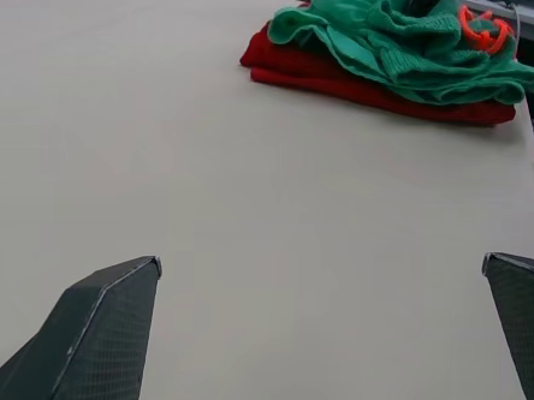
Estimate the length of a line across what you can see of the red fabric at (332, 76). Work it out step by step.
Real size ≈ 20.6 cm
Edges: (247, 48), (476, 124)
Size in pixels = sqrt((476 - 247)^2 + (124 - 48)^2) = 241 px
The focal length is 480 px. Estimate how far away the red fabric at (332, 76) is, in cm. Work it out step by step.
Distance from the camera = focal length * real size / size in pixels = 480 * 20.6 / 241 = 41.0 cm
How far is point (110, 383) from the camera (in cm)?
7.1
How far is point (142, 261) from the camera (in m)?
0.10
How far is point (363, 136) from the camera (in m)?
0.34
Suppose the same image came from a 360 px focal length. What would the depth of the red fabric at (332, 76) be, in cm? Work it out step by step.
Distance from the camera = focal length * real size / size in pixels = 360 * 20.6 / 241 = 30.8 cm
